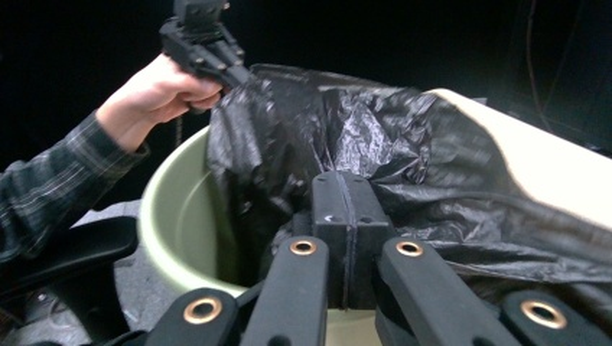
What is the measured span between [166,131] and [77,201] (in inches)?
33.99

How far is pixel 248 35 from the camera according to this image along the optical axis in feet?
3.729

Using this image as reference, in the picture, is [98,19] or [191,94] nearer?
[191,94]

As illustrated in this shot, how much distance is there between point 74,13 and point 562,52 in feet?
6.130

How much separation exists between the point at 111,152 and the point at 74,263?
0.178 meters

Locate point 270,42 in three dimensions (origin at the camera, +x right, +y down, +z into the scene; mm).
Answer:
(-128, -493, 1169)

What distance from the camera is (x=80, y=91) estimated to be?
1.102m

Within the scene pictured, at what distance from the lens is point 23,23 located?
0.969 m

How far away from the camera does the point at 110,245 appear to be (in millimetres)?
462

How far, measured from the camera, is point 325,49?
1242 millimetres

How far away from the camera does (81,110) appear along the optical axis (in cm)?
113.2

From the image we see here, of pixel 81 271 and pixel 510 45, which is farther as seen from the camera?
pixel 510 45

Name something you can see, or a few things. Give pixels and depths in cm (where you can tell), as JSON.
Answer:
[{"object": "bin", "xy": [169, 222], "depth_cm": 19.3}, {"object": "bag", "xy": [412, 136]}]

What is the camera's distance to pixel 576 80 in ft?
4.392

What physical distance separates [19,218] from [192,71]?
1.058 ft

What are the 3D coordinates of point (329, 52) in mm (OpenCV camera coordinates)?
(100, -487, 1254)

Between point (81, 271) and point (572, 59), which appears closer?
point (81, 271)

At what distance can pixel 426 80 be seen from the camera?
146.4cm
